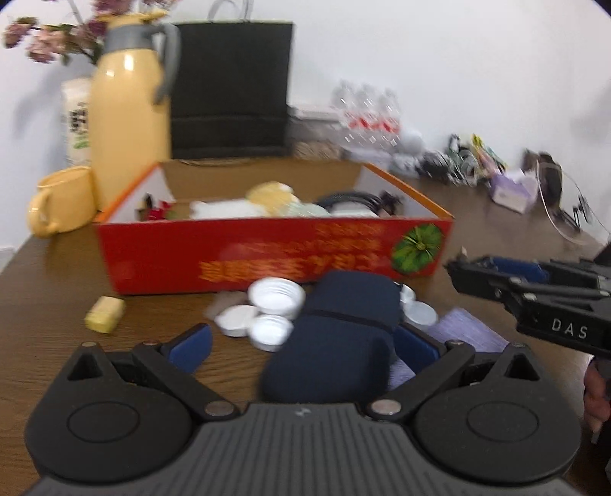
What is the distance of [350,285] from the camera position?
0.214 meters

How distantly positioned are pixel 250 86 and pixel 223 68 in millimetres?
67

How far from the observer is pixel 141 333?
0.622 ft

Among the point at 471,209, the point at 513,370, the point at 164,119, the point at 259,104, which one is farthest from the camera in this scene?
the point at 471,209

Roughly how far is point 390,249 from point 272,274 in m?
0.109

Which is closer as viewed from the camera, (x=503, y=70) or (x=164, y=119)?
(x=164, y=119)

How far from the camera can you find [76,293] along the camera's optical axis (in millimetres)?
214

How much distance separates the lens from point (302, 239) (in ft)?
0.745

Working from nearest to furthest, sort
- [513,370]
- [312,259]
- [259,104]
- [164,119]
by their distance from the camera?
[513,370] < [312,259] < [164,119] < [259,104]

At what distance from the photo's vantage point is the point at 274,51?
436 millimetres

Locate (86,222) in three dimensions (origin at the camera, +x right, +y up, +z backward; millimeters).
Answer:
(-328, 49, -337)

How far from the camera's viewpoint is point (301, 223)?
219 millimetres

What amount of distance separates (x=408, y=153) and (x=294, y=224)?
623 mm

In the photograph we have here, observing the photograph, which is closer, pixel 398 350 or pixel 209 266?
pixel 398 350

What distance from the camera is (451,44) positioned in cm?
60.2

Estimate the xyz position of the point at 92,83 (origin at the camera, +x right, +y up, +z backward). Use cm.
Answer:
(-31.1, 25.2, -27.4)

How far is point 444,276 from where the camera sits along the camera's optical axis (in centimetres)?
29.6

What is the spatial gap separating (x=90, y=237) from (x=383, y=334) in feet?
1.210

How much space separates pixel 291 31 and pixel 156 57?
10.13 inches

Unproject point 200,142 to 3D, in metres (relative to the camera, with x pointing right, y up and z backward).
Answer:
(-0.200, 0.217, -0.493)

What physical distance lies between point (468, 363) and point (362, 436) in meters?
0.051

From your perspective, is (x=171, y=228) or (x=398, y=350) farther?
(x=171, y=228)

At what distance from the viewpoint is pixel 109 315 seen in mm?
185
